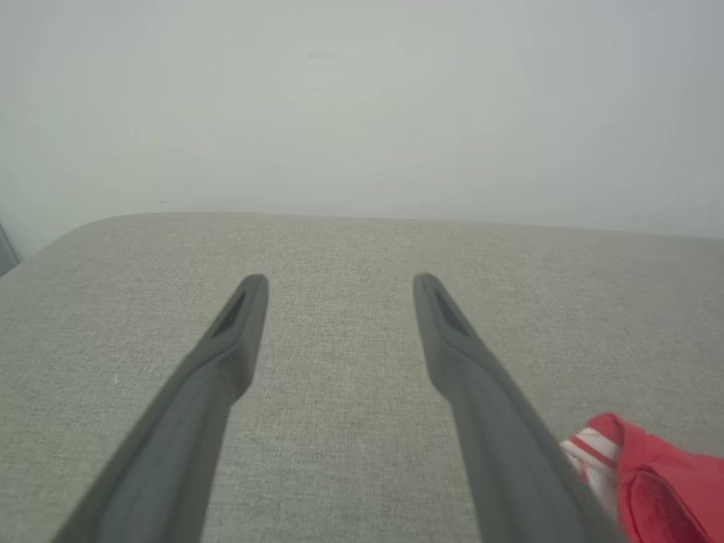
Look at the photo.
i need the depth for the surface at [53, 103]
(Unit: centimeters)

54.9 centimeters

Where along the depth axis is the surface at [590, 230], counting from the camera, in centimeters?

43.3 centimeters

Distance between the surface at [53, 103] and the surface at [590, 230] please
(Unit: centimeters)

79.4 centimeters

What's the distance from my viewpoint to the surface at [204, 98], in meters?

0.535 meters

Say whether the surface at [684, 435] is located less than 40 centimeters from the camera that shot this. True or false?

true

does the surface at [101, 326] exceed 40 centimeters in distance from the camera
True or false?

false

